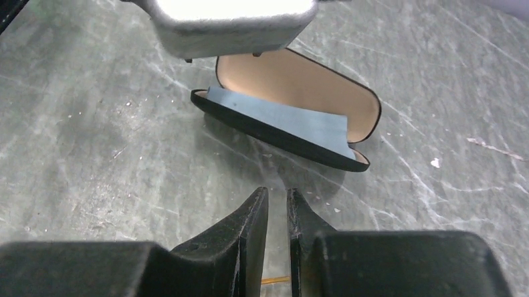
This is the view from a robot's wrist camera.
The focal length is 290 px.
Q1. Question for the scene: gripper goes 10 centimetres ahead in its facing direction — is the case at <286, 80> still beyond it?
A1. Yes.

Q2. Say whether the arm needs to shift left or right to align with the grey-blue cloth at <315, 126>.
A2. Right.

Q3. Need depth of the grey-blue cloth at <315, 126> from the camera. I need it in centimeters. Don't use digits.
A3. Twenty-seven centimetres.

